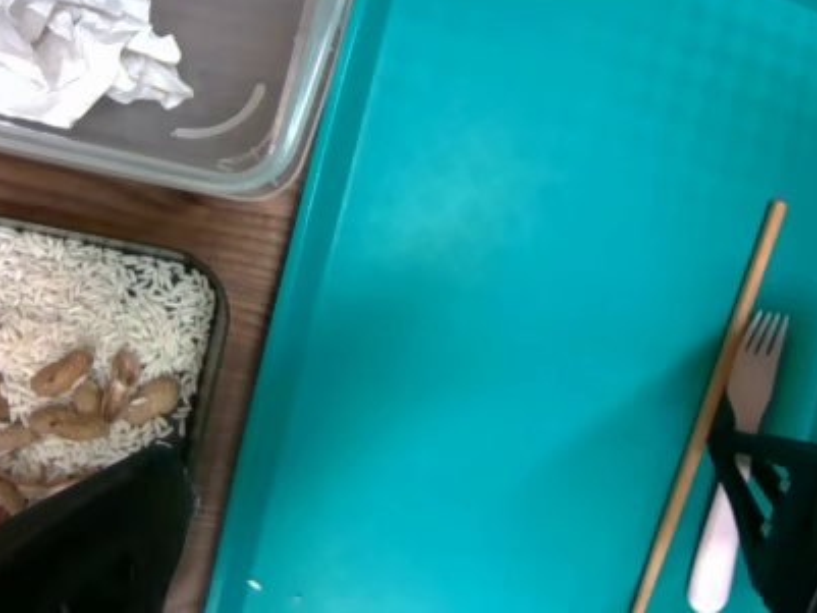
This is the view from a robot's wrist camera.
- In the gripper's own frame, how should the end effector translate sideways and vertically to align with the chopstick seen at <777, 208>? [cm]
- right 14.2 cm and down 6.1 cm
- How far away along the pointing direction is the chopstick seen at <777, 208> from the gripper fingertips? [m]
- 0.249 m
